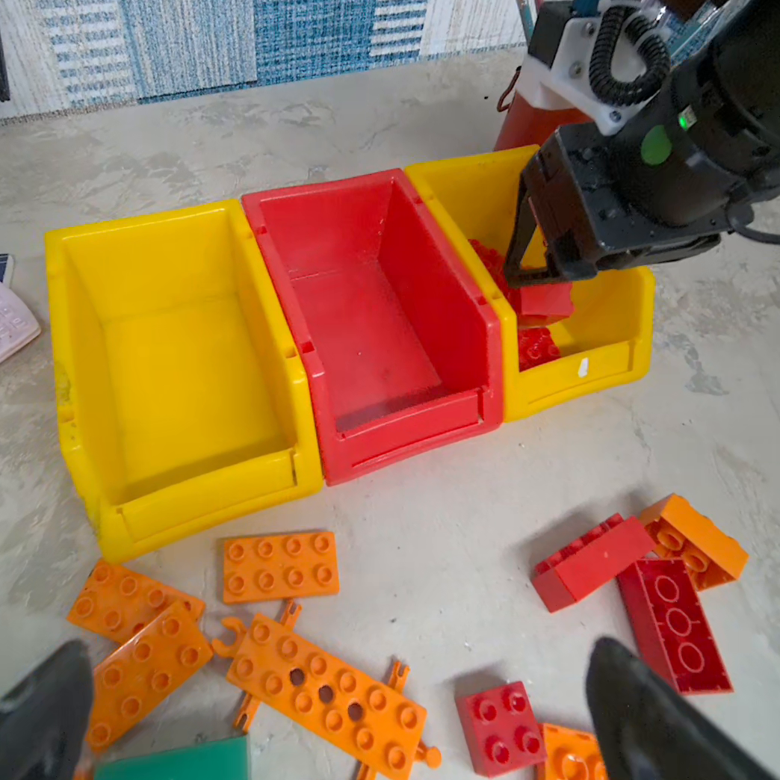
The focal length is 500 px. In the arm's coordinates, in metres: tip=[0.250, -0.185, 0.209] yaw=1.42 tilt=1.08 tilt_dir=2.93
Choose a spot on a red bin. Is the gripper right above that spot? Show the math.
Red bin: pixel (394, 438)
Spot straight below the gripper: (298, 714)
Gap right in the picture ~ 0.051 m
Gap up in the picture ~ 0.127 m
Picture right, in the arm's axes = (cos(yaw), sin(yaw)) = (cos(1.42), sin(1.42)) = (0.150, 0.989)
Picture up, in the arm's axes = (-sin(yaw), cos(yaw)) = (-0.989, 0.150)
Move = gap right * picture right + gap up * picture up = 0.051 * (0.150, 0.989) + 0.127 * (-0.989, 0.150) = (-0.118, 0.069) m
Target = tip + move = (0.250, -0.185) + (-0.118, 0.069) = (0.132, -0.116) m
Length of the move = sqrt((-0.118)**2 + 0.069**2) = 0.137 m
Lined up (within 0.02 m)? 0.137 >= 0.02, so no
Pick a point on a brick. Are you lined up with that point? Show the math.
Brick: pixel (546, 301)
Spot straight below the gripper: (298, 714)
Gap right in the picture ~ 0.165 m
Gap up in the picture ~ 0.225 m
Picture right, in the arm's axes = (cos(yaw), sin(yaw)) = (cos(1.42), sin(1.42)) = (0.150, 0.989)
Picture up, in the arm's axes = (-sin(yaw), cos(yaw)) = (-0.989, 0.150)
Move = gap right * picture right + gap up * picture up = 0.165 * (0.150, 0.989) + 0.225 * (-0.989, 0.150) = (-0.198, 0.197) m
Target = tip + move = (0.250, -0.185) + (-0.198, 0.197) = (0.052, 0.012) m
Length of the move = sqrt((-0.198)**2 + 0.197**2) = 0.279 m
Lined up (within 0.02 m)? 0.279 >= 0.02, so no
